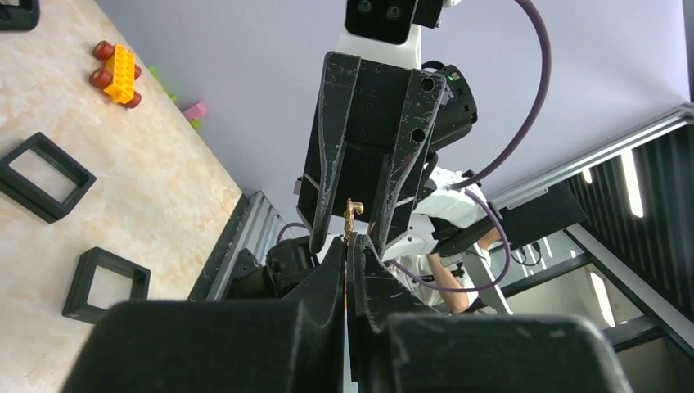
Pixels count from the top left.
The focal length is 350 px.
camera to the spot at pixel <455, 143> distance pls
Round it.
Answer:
Its depth is about 79 centimetres.
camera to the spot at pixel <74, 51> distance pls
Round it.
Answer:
Its depth is about 48 centimetres.
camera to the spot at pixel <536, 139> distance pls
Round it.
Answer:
Its depth is about 81 centimetres.
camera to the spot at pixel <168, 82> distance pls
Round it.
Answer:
Its depth is about 72 centimetres.
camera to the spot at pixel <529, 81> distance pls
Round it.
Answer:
Its depth is about 74 centimetres.
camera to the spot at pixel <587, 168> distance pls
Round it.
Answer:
Its depth is about 83 centimetres.
